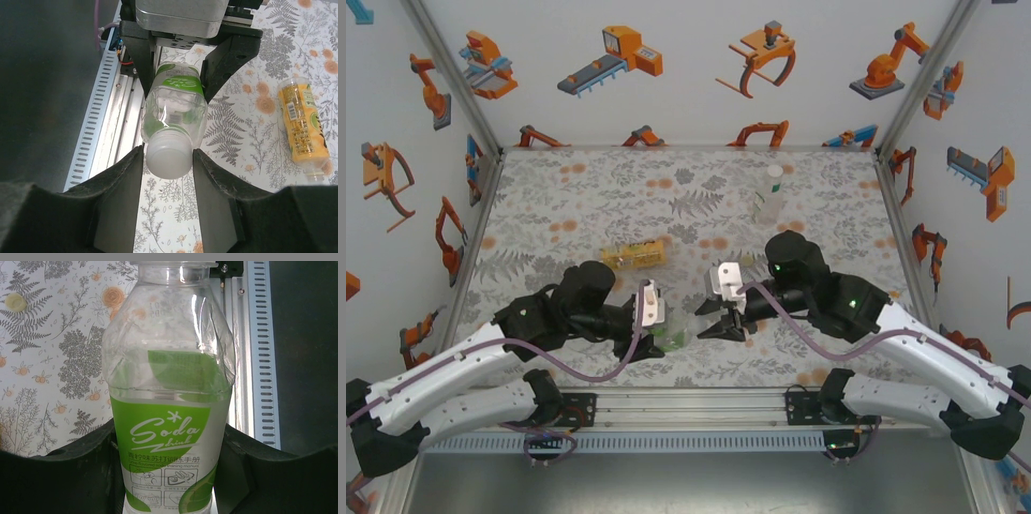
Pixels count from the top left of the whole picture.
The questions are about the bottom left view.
1. What is the depth separation between the green-labelled bottle located at 169,435 and pixel 236,284, the farther of the two? Measure in millimeters. Number only.
287
2. Tell me the distance from the camera to pixel 220,301. Measure in millimeters. Number only.
365
3. How far is pixel 23,374 from where the picture was taken? Measure in millimeters. Number only.
343
4. What's the depth to pixel 275,316? Measure in millimeters. Number only.
359
5. What's the range from the camera to pixel 87,400? Measure in millimeters. Number only.
336
6. What's the range from the camera to pixel 24,280? Measure in millimeters. Number only.
373
7. I want to know how far pixel 186,486 is from the camera. Measure in millimeters. Number only.
98
